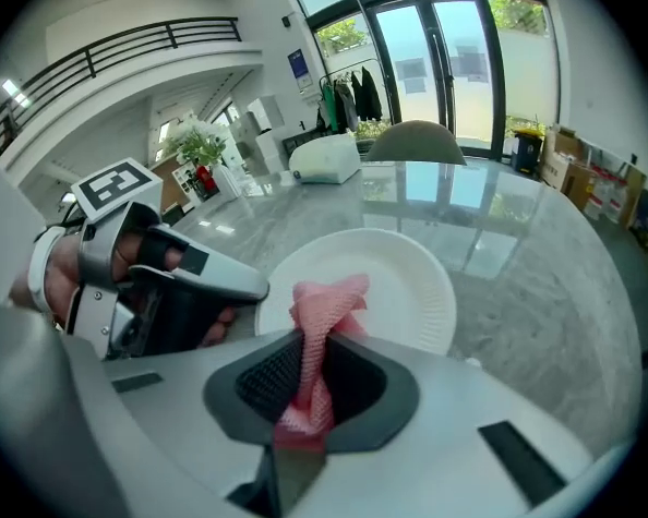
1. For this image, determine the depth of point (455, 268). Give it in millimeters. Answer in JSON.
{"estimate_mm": 130}
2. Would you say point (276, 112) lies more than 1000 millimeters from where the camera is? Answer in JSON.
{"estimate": true}
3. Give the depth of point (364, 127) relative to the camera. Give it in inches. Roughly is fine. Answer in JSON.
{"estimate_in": 93}
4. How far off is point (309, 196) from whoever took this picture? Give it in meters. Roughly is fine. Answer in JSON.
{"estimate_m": 0.31}
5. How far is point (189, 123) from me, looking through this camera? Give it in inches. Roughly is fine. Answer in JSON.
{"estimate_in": 12}
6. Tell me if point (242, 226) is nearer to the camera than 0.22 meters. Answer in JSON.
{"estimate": false}
